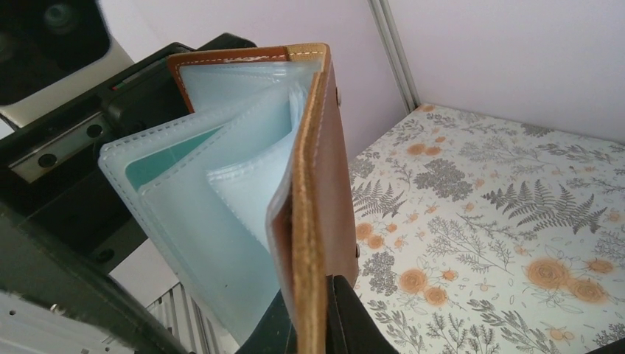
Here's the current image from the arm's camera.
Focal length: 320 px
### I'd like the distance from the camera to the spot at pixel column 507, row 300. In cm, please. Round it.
Approximately 40 cm

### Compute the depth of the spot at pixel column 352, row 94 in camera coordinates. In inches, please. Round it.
Approximately 30 in

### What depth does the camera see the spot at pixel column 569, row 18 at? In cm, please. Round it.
Approximately 44 cm

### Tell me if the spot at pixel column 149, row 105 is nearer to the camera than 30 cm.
Yes

